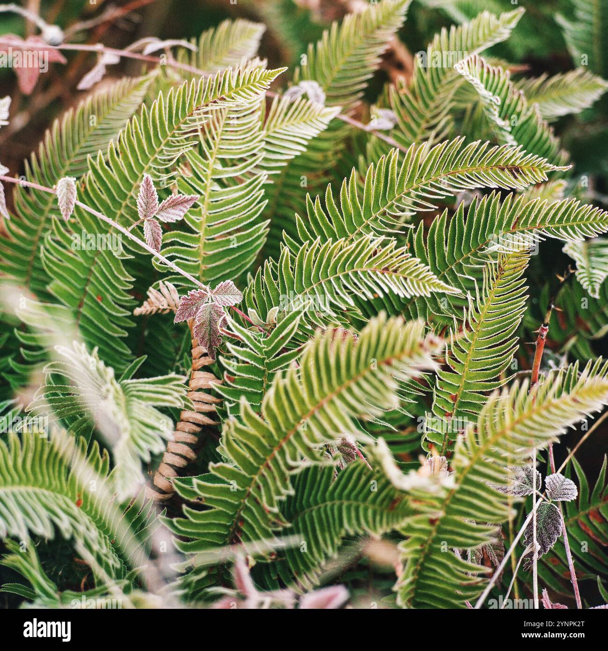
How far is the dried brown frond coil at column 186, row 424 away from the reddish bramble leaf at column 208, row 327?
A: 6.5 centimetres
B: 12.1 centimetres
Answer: A: 6.5 centimetres
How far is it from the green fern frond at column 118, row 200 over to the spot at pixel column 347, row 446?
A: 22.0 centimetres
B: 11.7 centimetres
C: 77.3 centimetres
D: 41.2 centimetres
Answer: A: 22.0 centimetres
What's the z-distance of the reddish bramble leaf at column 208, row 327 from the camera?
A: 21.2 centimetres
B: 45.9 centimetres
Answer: B: 45.9 centimetres
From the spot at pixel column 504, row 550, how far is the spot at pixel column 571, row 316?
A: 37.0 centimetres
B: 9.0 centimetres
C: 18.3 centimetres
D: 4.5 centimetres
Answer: C: 18.3 centimetres
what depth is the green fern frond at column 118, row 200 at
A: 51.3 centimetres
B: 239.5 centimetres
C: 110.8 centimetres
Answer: A: 51.3 centimetres
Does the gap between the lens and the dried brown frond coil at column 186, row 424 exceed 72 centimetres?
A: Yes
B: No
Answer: B: No
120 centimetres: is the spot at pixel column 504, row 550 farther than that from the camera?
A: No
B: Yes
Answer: A: No
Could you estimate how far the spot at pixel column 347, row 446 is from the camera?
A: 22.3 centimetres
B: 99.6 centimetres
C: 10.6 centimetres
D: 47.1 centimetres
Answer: D: 47.1 centimetres
